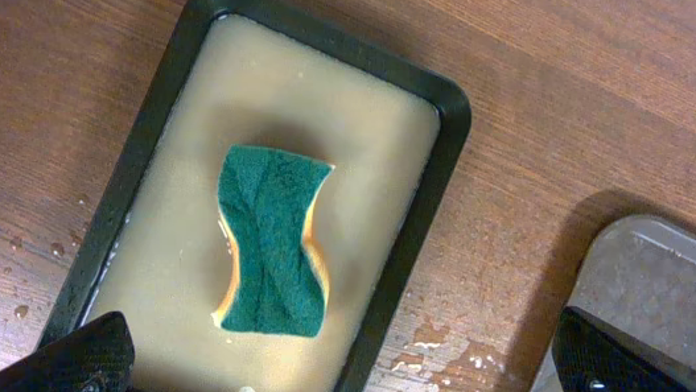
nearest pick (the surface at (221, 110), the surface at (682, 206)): The surface at (221, 110)
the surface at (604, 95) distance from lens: 33.3 centimetres
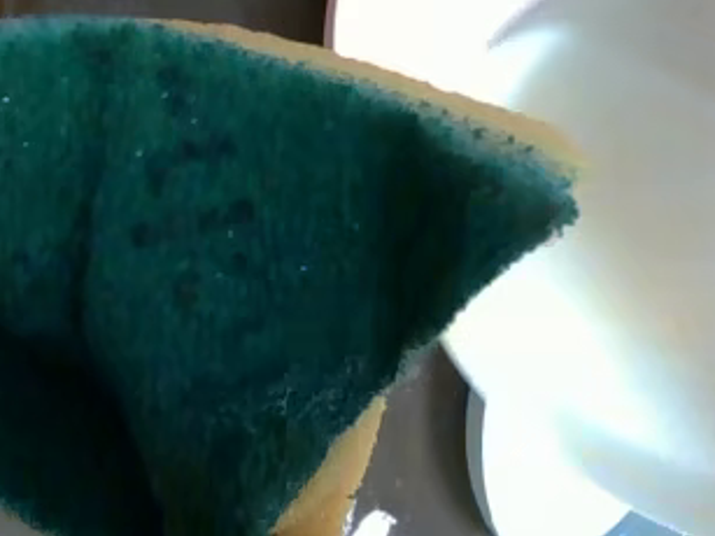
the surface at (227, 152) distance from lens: 7.5 centimetres
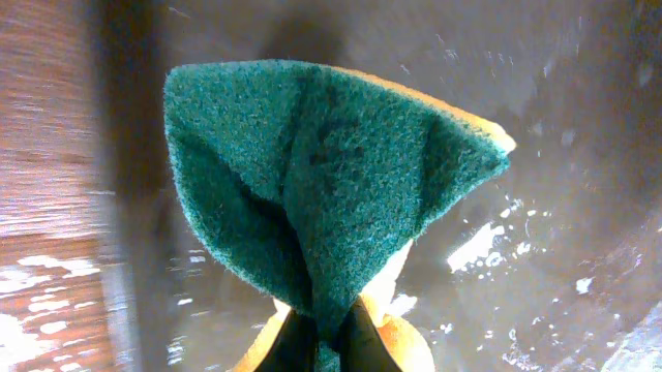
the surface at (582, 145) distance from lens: 13.5 centimetres
